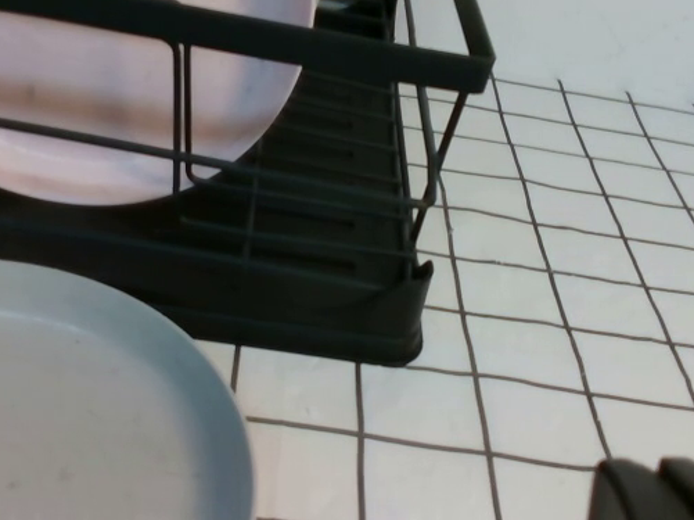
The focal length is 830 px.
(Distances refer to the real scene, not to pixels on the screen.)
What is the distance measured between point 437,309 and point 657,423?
10.5cm

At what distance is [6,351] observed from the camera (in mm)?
311

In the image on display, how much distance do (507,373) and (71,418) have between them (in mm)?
185

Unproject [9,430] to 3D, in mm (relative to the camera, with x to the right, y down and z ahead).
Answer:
(-117, 59, 285)

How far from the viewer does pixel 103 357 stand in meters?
0.32

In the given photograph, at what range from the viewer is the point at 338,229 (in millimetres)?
385

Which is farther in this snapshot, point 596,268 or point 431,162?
point 596,268

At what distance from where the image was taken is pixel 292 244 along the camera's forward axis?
0.37 metres

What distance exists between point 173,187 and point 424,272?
0.11 metres

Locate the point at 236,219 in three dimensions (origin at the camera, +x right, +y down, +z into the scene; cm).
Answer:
(-4.8, -1.8, 36.4)

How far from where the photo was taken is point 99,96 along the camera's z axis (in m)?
0.34

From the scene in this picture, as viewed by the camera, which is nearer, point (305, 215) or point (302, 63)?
point (302, 63)

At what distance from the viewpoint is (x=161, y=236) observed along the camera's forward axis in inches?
13.62

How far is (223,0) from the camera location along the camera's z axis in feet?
1.09

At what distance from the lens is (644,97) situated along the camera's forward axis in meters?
0.62

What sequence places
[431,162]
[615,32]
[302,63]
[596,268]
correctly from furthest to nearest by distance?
1. [615,32]
2. [596,268]
3. [431,162]
4. [302,63]

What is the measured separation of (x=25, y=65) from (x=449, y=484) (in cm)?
23.3

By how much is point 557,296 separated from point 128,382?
21.9cm

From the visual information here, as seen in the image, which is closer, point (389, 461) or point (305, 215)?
point (389, 461)

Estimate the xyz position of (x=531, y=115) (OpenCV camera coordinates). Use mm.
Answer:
(121, -95, 563)

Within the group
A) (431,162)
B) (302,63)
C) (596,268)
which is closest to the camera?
(302,63)

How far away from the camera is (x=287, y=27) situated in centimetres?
26.0

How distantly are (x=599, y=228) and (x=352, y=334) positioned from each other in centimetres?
19.8
